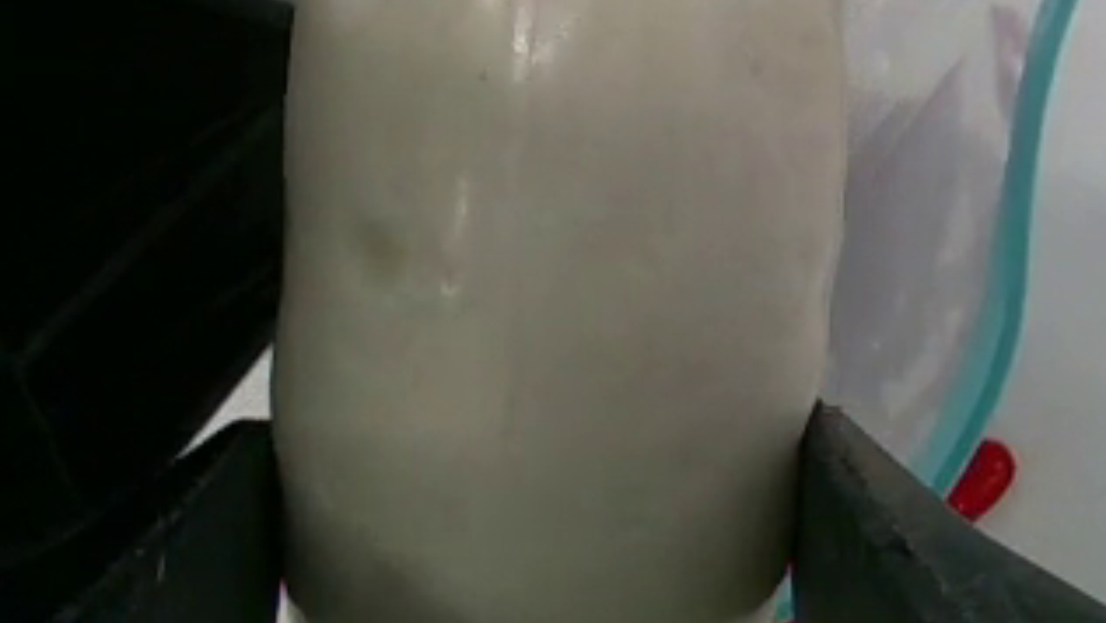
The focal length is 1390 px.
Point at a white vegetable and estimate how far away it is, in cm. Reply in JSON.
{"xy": [568, 96], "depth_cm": 12.1}
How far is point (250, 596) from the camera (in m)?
0.126
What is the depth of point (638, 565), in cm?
13.4
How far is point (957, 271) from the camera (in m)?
0.307
